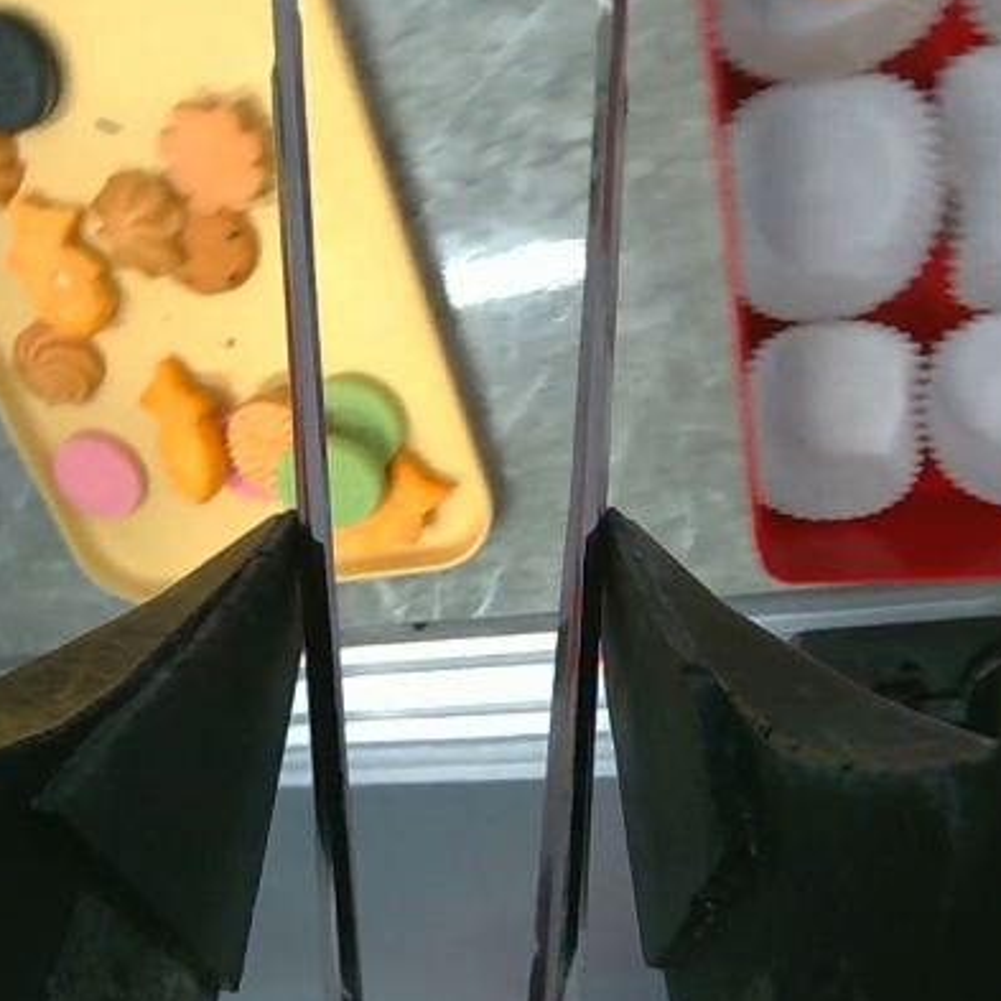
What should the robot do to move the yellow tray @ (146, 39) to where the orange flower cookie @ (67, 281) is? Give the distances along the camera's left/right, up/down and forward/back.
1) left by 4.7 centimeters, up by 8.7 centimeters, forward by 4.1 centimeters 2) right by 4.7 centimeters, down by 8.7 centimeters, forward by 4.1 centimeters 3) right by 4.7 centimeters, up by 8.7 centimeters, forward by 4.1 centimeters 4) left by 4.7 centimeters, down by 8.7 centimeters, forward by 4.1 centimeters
4
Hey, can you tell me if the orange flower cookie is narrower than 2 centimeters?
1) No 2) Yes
1
